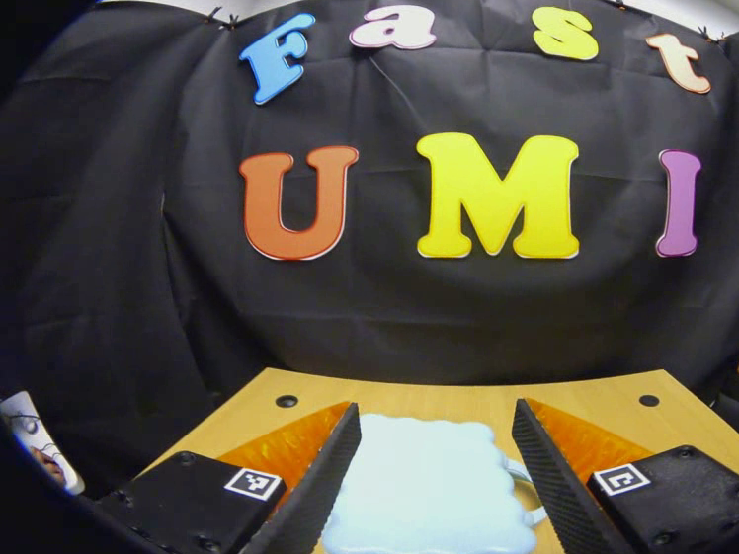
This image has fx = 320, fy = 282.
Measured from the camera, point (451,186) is 596 mm away.
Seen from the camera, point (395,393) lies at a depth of 653 mm.
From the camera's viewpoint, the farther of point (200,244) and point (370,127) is point (200,244).
